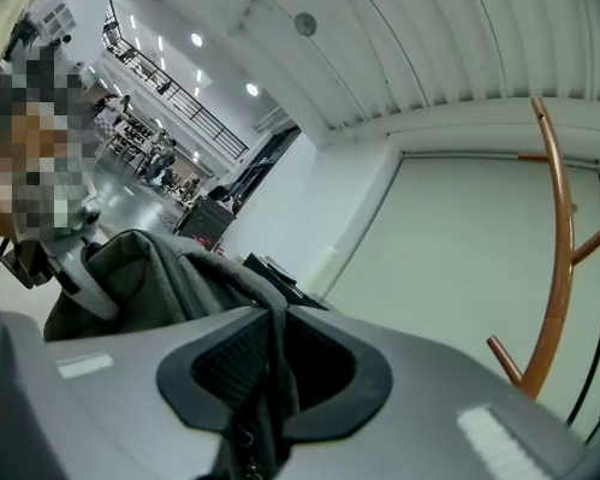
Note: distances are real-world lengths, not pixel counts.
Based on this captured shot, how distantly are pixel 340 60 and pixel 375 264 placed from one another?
6.672ft

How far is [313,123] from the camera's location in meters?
2.28

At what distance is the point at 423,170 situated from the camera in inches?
57.85

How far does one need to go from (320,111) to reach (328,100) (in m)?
0.27

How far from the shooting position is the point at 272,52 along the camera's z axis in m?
1.53

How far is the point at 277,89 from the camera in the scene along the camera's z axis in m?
1.89

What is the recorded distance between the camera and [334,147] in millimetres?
2282

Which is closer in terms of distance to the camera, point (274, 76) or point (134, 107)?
point (274, 76)

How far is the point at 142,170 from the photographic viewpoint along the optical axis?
3.12m

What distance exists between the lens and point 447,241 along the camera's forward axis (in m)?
1.09

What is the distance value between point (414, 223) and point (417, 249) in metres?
0.23

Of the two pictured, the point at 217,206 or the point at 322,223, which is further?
the point at 217,206

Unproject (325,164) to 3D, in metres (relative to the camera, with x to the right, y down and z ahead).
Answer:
(0.341, -0.972, 2.207)

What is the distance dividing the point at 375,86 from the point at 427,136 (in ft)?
2.50

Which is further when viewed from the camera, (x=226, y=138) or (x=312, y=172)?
(x=226, y=138)

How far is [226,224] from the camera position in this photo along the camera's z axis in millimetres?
2296

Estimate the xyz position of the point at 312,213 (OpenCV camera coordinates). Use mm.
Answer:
(126, -271, 1849)

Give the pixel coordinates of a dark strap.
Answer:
(260, 397)
